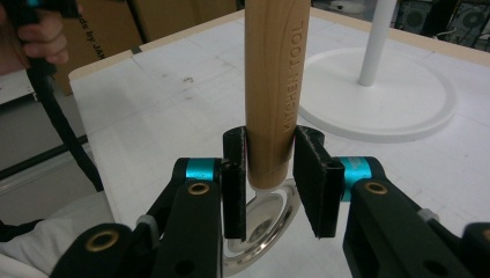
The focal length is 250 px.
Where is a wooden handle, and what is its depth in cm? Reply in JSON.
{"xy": [276, 17], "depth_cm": 7.7}
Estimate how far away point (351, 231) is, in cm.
7.0
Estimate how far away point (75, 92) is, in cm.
43.7
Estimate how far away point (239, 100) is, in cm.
36.1
